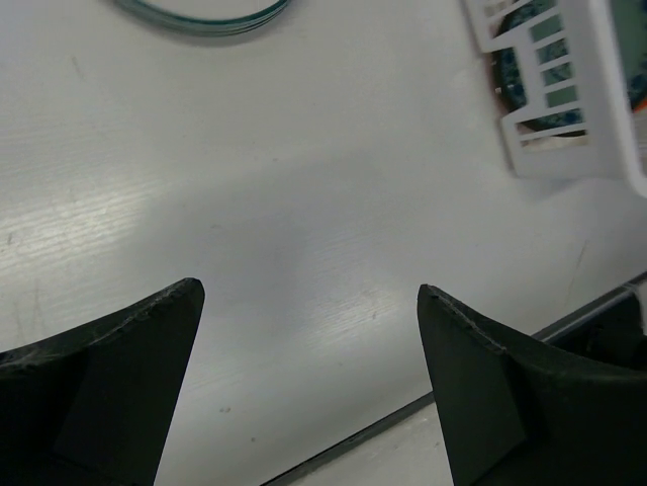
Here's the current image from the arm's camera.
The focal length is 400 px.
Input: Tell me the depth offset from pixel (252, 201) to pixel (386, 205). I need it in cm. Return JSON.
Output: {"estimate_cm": 5.1}
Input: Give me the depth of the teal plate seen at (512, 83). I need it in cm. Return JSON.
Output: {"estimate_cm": 40.5}
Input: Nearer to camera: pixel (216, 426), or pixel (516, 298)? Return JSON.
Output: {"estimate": "pixel (216, 426)"}
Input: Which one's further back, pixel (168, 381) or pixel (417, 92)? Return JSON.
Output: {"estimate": "pixel (417, 92)"}
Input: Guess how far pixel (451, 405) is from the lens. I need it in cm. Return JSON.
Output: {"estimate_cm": 10.9}
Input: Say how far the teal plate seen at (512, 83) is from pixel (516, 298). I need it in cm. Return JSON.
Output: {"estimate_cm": 23.9}
